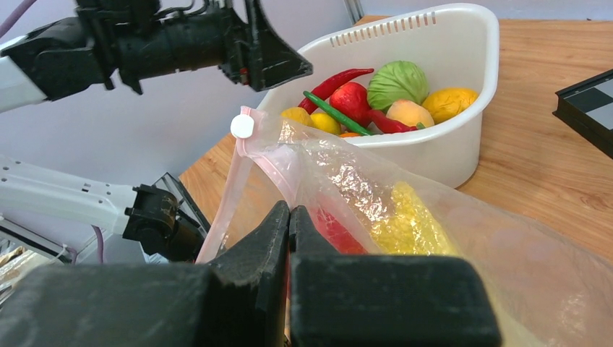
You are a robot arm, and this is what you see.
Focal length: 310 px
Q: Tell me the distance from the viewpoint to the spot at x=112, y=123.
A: 69.2 cm.
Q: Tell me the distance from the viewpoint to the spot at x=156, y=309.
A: 3.1 cm.
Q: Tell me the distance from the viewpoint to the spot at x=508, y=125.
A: 46.0 cm.
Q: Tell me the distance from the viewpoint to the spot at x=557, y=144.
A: 40.9 cm.
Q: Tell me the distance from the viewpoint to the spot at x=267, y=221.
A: 11.6 cm.
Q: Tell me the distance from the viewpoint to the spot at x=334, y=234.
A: 14.5 cm.
